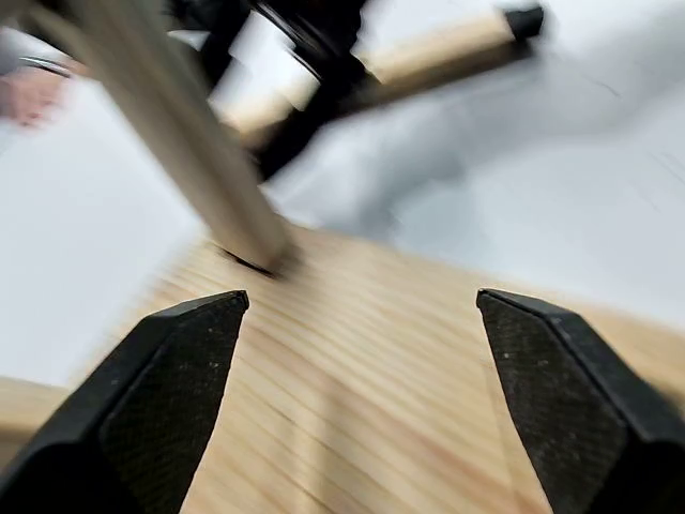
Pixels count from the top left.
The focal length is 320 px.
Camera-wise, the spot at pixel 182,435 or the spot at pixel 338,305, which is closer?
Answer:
The spot at pixel 182,435.
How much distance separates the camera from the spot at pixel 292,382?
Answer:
Approx. 13.9 cm.
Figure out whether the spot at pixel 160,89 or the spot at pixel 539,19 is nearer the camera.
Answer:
The spot at pixel 160,89.
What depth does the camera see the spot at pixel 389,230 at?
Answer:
Approx. 19.3 cm.
